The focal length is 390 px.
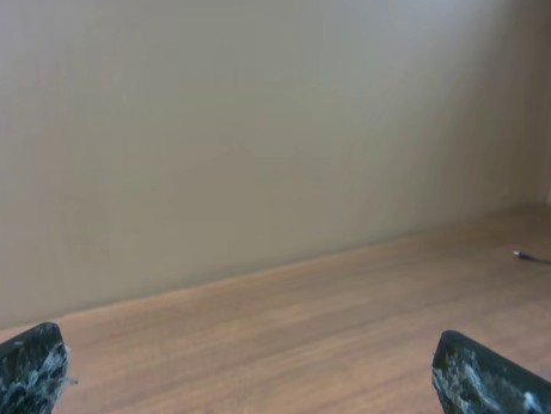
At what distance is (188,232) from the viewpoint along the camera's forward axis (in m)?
0.648

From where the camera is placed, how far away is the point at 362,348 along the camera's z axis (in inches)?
18.97

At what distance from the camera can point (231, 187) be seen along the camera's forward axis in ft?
2.160

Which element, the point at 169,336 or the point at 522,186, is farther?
the point at 522,186

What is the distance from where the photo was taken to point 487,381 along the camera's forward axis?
7.7cm

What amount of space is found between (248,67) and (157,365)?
456 mm

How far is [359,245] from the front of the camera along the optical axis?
2.634 feet

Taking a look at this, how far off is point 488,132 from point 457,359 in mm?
902

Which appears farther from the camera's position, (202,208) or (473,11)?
(473,11)

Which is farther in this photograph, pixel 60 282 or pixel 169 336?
pixel 60 282

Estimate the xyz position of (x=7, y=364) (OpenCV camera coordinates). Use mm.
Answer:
(-51, 30, 71)

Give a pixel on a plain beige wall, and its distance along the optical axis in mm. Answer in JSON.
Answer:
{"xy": [232, 137], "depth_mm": 638}

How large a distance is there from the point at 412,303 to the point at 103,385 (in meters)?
0.429

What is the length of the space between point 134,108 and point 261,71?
0.210 m

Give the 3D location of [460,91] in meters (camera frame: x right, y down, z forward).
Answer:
(0.375, -0.235, 0.805)

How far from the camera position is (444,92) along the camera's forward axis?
31.04 inches

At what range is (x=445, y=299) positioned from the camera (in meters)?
0.579

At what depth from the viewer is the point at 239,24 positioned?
60.0cm
